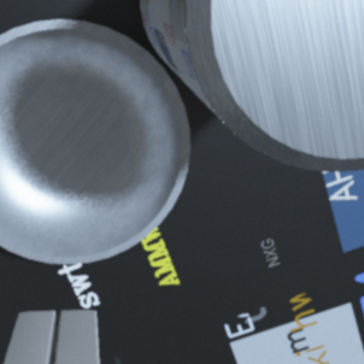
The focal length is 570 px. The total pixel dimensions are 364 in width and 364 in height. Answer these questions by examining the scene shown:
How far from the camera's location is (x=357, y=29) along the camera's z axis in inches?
4.33

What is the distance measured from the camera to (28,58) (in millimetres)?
210

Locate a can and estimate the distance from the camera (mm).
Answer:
[341,27], 109 mm

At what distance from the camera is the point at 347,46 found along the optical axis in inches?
4.36

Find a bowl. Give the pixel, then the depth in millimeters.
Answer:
(64,141), 227 millimeters

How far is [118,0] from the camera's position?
21.8cm

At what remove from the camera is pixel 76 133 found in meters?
0.227

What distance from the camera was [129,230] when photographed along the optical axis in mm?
226
